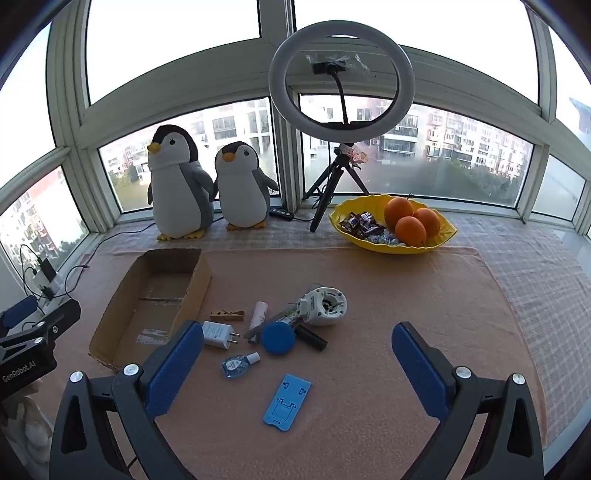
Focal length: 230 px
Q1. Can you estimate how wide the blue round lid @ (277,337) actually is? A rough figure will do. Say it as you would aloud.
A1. five centimetres

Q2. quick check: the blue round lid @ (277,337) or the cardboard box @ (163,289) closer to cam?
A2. the blue round lid

